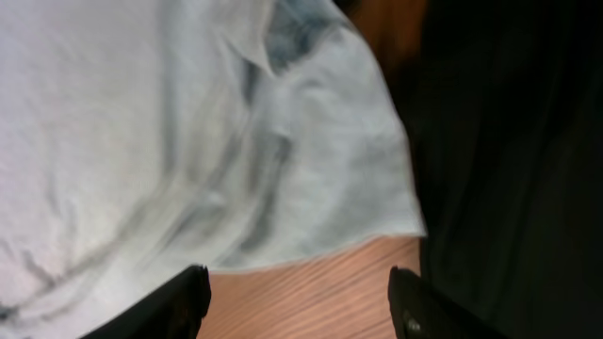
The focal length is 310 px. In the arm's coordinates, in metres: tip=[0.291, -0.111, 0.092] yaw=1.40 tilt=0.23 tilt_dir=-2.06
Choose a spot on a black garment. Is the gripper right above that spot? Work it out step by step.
Black garment: pixel (499, 107)
Where the gripper would land: (335, 168)
Gap right in the picture ≈ 0.075 m
Gap up in the picture ≈ 0.044 m
Picture right, in the arm's axes = (cos(yaw), sin(yaw)) = (cos(1.40), sin(1.40)) = (0.170, 0.985)
Picture up, in the arm's axes = (-sin(yaw), cos(yaw)) = (-0.985, 0.170)
Move = gap right × picture right + gap up × picture up = 0.075 × (0.170, 0.985) + 0.044 × (-0.985, 0.170) = (-0.031, 0.081) m
Goal = tip + move = (0.291, -0.111) + (-0.031, 0.081) = (0.260, -0.030) m
Length of the move = √((-0.031)² + 0.081²) = 0.087 m
Lined up (within 0.02 m)? 0.087 ≥ 0.02, so no
